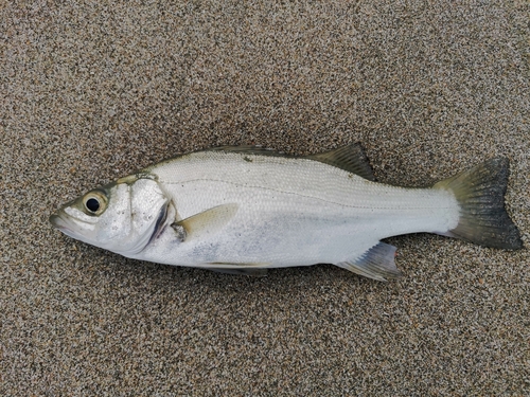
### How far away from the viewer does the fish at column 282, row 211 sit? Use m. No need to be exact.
0.29 metres.

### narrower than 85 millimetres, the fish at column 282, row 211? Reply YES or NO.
YES.

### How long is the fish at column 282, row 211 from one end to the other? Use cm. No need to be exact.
27 centimetres.

